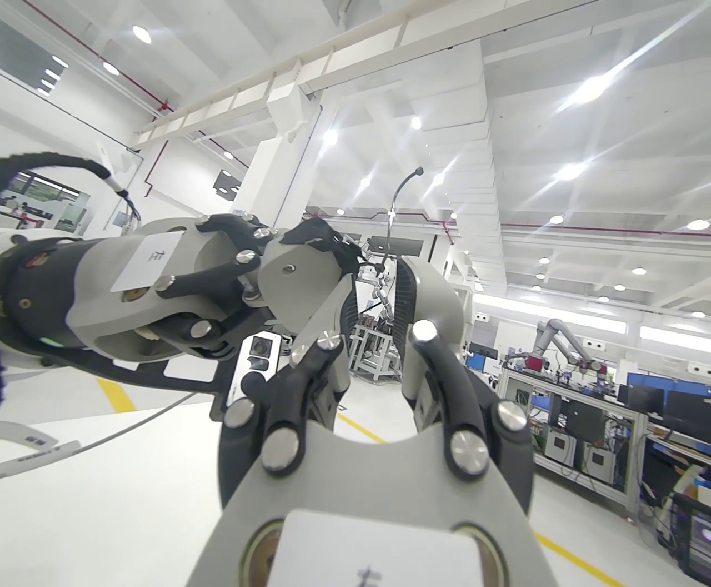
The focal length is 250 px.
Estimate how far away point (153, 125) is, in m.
4.995
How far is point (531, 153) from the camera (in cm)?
343.4
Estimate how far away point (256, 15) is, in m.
3.225
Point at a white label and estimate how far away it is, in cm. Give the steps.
Pixel: (344, 551)
Edges: (278, 548), (477, 548)
Span in pixels = 477 - 278 = 199 px
Physical span ≈ 3.7 cm
Distance = focal length · physical span / span in pixels = 250 · 3.7 / 199 = 4.6 cm
